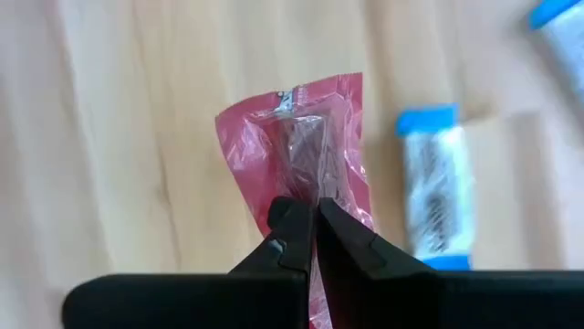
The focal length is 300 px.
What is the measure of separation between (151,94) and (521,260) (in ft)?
0.776

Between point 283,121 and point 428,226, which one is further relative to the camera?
point 428,226

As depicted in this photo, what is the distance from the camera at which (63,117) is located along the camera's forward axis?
181mm

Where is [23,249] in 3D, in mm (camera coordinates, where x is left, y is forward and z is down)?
(170, 187, 55)

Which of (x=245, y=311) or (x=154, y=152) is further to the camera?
(x=154, y=152)

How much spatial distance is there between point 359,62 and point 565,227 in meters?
0.149

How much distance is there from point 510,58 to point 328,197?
0.458 feet

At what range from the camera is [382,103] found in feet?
0.555

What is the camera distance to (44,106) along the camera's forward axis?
0.182m

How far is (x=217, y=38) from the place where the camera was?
6.83 inches

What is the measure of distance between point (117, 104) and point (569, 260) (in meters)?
0.279

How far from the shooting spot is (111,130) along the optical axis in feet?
0.590

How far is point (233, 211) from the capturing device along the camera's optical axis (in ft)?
0.583

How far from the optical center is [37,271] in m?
0.188

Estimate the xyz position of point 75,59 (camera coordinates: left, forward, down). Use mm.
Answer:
(131, 179, -63)

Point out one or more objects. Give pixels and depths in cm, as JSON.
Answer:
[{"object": "red-wrapped candy", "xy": [301, 137], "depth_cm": 11.1}]

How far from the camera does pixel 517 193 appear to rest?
0.167 metres

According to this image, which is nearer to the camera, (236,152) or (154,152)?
(236,152)
